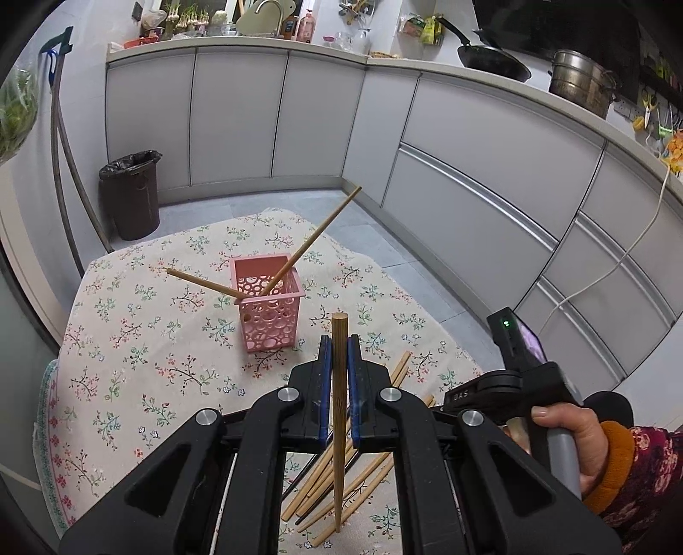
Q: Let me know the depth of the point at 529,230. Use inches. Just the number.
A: 23.7
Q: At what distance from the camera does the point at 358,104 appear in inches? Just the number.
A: 44.4
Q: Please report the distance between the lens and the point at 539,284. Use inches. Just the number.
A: 23.6
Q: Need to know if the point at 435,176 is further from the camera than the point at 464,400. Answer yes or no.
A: Yes
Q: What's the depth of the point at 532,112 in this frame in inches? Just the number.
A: 18.7
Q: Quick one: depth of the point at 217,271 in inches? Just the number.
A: 15.9
